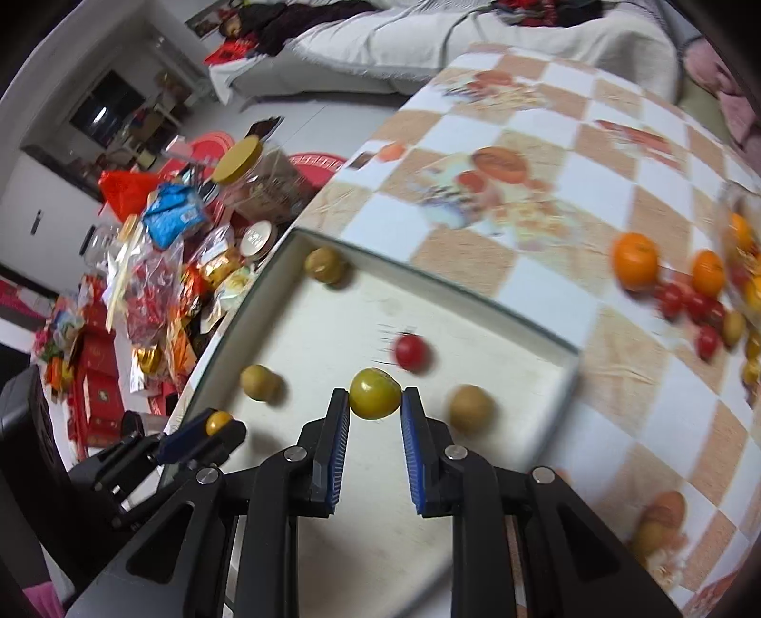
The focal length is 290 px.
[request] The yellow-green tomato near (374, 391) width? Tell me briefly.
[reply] The span of the yellow-green tomato near (374, 391) from edge to edge is 2.1 cm.
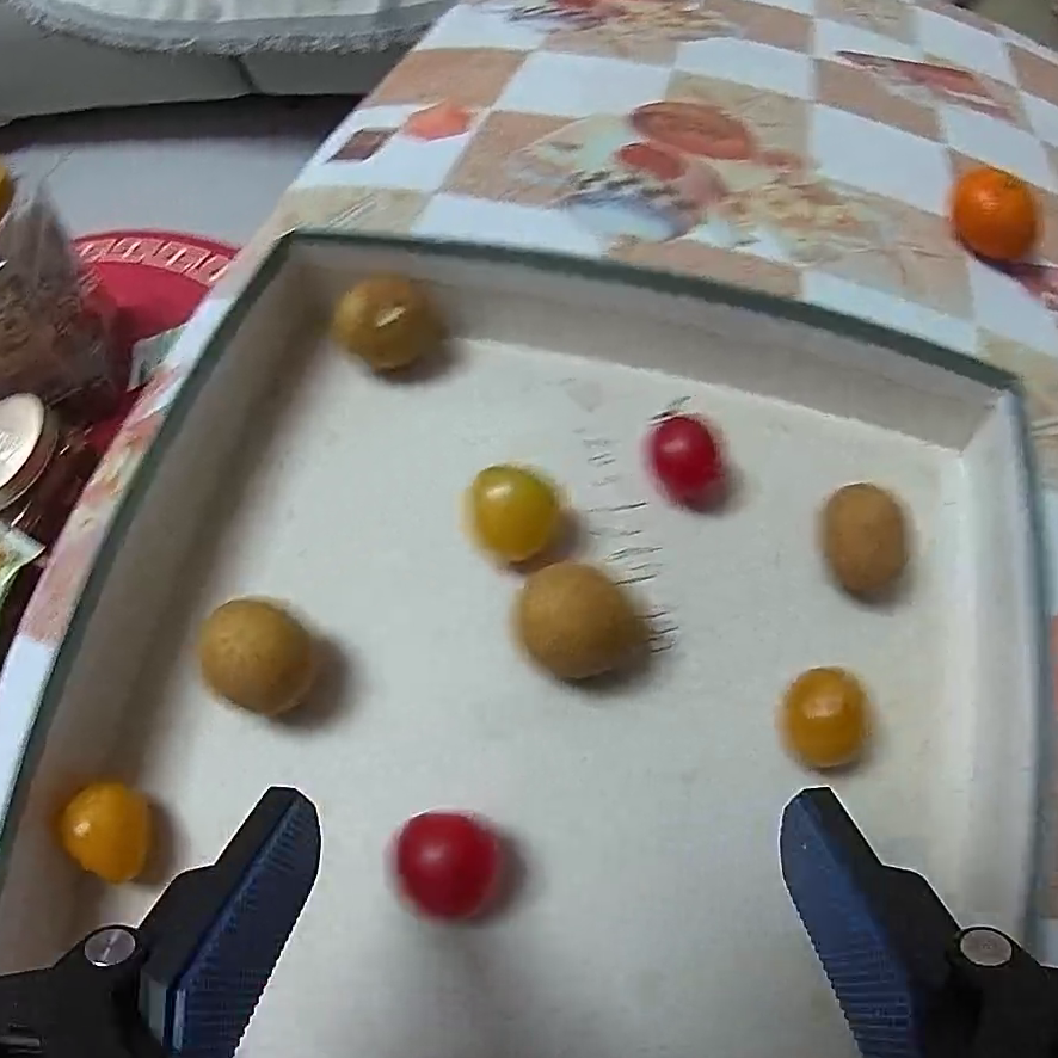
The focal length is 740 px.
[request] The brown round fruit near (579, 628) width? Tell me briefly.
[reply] The span of the brown round fruit near (579, 628) from edge to edge is 2.3 cm.
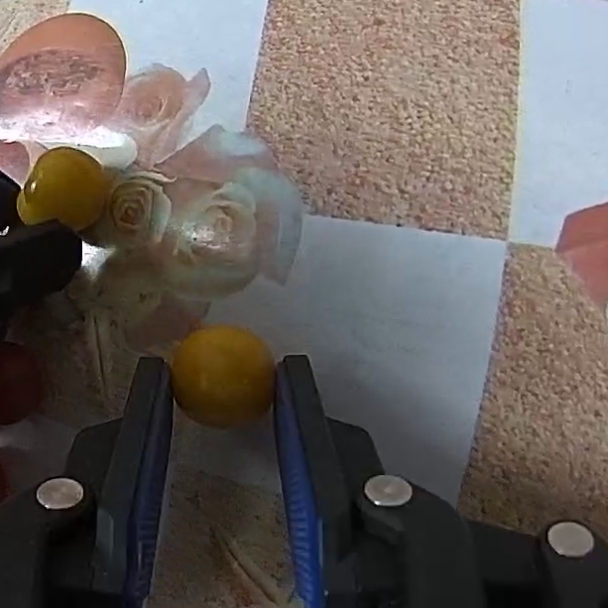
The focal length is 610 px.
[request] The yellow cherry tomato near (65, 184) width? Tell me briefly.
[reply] The span of the yellow cherry tomato near (65, 184) from edge to edge is 2.0 cm.
